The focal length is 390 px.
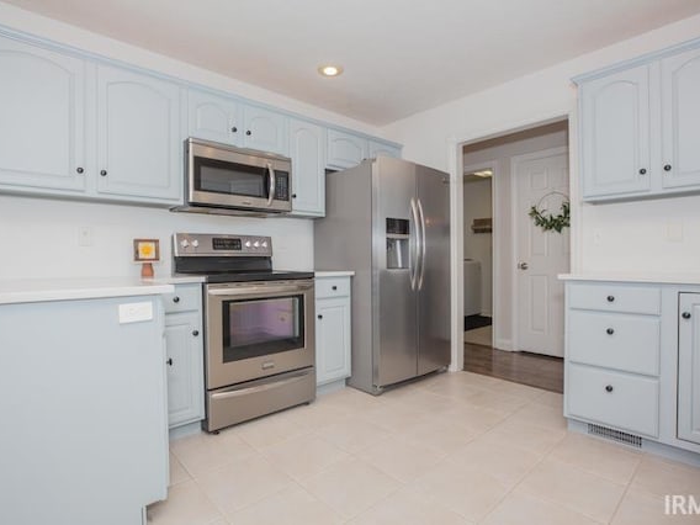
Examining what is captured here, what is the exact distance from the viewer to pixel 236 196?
8.49 feet

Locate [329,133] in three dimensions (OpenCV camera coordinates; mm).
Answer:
(-170, -1062, 3207)

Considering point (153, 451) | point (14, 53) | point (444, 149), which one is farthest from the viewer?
point (444, 149)

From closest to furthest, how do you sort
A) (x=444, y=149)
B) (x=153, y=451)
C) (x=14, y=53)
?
(x=153, y=451) → (x=14, y=53) → (x=444, y=149)

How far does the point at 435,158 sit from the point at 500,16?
1.45 meters

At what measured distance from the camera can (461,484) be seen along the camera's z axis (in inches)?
69.3

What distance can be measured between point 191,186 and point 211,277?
0.60m

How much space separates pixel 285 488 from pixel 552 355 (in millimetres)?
3301

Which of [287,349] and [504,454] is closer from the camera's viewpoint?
[504,454]

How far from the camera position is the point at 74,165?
2040 mm

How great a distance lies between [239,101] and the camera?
8.77ft

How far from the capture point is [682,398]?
1904 millimetres

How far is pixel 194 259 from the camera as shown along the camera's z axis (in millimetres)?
2612

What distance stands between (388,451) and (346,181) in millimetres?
1929

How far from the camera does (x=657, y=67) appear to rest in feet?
7.22

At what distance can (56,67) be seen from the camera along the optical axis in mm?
1981

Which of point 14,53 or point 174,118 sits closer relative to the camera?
point 14,53

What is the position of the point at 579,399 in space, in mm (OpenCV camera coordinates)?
(1304, 780, 2224)

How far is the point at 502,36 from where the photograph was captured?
246 cm

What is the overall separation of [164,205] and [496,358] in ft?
11.2

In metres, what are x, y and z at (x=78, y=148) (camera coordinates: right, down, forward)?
(-1.44, -0.60, 2.05)

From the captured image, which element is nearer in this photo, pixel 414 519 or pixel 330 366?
pixel 414 519

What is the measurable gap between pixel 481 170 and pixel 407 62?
221cm
